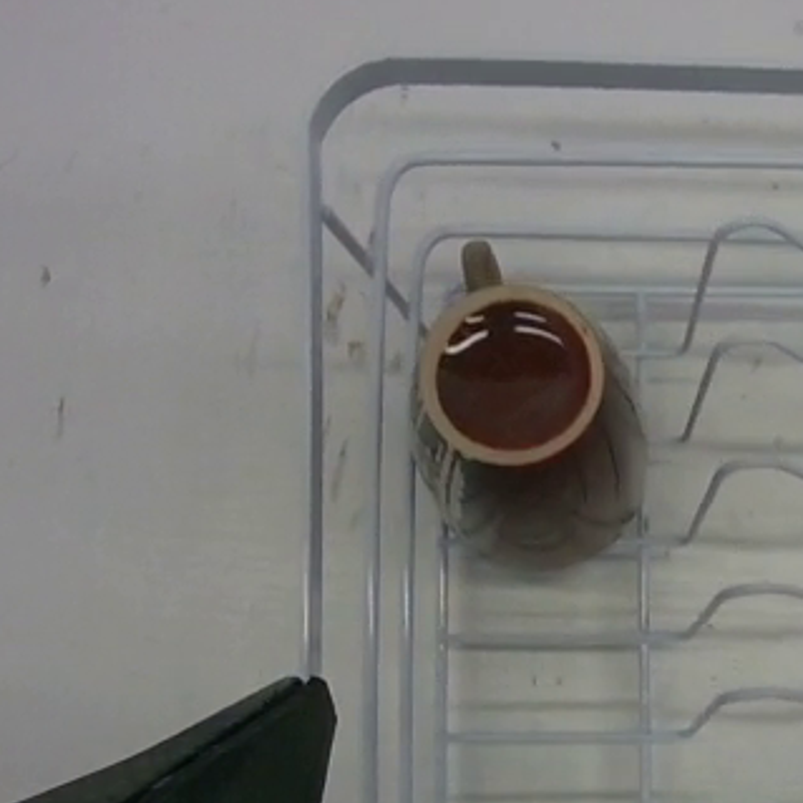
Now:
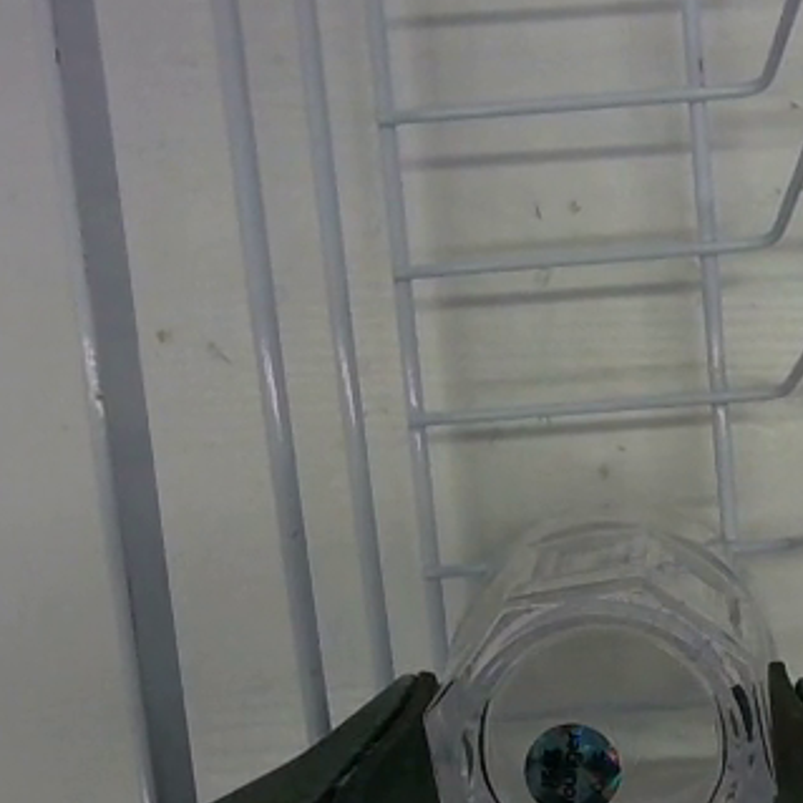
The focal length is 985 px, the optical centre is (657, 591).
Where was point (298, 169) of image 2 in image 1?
[376, 646]
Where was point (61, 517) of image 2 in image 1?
out of view
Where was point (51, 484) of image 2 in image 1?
out of view
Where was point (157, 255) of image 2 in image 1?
hidden
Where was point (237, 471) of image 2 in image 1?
out of view
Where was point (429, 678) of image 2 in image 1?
on the gripper
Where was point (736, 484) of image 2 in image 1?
out of view
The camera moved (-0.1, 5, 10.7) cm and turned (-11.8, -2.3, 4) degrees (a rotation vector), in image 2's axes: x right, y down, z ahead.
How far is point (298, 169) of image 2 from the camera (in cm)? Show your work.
In image 1: (376, 646)
Lens distortion: small
Corrected for the turn = (376, 646) rotated by (11.8, 2.3, -4) degrees = (414, 461)
Shift in y = 461 - 169 = 292 px
Pixels from centre = 461 - 591 = -130 px
Depth = (focal length * move down - pixels from centre * move ahead) / shift = (985 * 5 - (-130) * 10.7) / 292 = (4925 - (-1391)) / 292 = 6316 / 292 = 21.6 cm
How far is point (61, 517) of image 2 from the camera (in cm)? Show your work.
In image 1: out of view, so can't triangulate
Depth by eye ~ 21.9 cm
